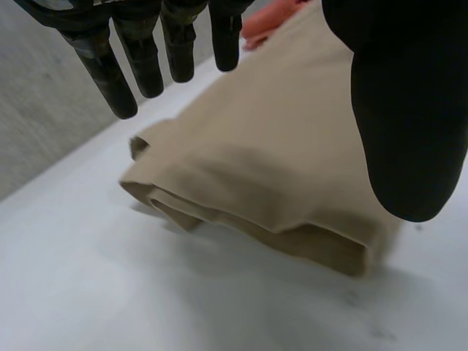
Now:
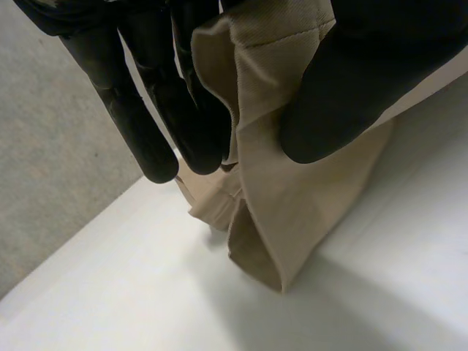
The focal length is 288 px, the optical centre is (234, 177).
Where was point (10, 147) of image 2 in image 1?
out of view
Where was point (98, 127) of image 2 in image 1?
out of view
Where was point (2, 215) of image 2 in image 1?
out of view
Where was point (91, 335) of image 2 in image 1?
out of view
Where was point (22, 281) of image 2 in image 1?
out of view
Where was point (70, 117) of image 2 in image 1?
out of view
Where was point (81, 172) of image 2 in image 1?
out of view
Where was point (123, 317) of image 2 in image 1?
out of view
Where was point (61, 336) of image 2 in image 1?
out of view
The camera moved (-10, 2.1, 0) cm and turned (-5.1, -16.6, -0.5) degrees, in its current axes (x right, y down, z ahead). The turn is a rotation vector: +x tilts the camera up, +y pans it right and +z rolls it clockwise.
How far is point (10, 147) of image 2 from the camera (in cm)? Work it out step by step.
Match in image 1: out of view, so can't triangulate
Estimated depth: about 54.0 cm
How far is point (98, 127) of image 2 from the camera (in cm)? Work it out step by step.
Match in image 1: out of view, so can't triangulate
Estimated depth: about 60.1 cm
